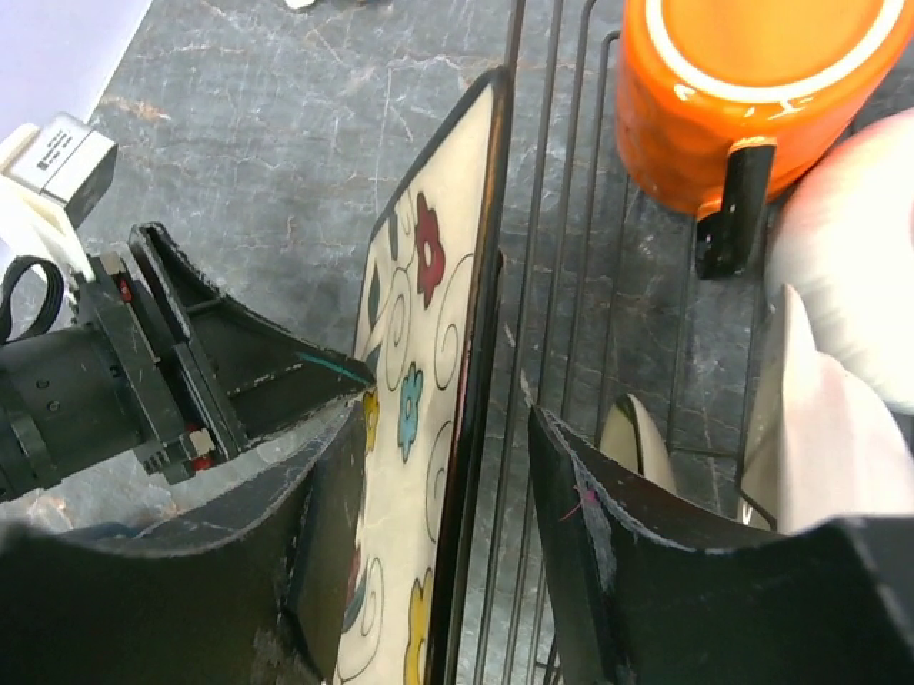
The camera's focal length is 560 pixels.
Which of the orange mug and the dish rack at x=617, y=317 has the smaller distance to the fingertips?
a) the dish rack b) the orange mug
b)
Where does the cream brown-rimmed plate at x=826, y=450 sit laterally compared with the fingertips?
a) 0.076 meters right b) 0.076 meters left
a)
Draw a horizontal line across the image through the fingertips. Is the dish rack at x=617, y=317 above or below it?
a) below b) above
b)
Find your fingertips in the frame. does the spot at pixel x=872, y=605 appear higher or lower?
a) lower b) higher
a)
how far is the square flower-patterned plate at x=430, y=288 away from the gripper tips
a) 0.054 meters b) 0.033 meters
a)
